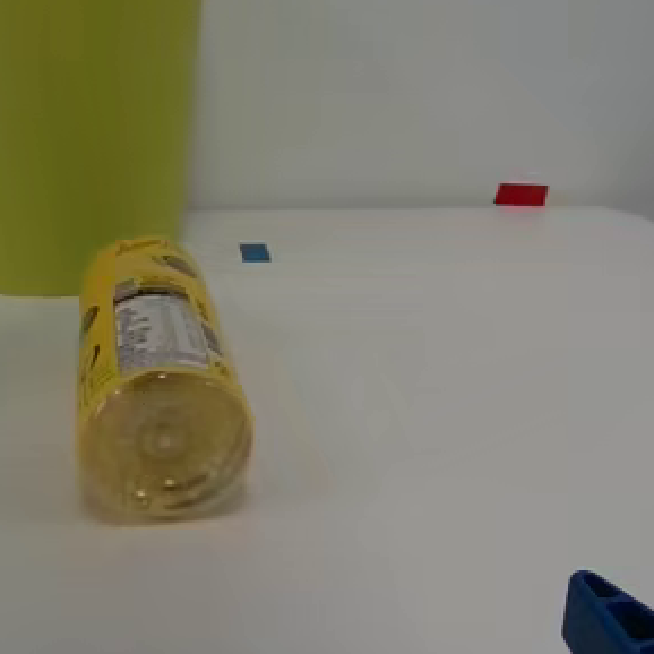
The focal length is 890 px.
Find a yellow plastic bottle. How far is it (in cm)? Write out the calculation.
Pixel: (161, 406)
Edge pixels: (80, 379), (236, 379)
Apparent size = 236 - 80 = 156 px
Actual size ≈ 5.8 cm
Distance from the camera = focal length · actual size / apparent size = 890 · 5.8 / 156 = 33.1 cm
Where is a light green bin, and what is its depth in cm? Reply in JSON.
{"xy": [44, 59], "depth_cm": 46.1}
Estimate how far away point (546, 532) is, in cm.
33.7
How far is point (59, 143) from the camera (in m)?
0.486
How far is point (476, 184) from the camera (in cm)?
72.5
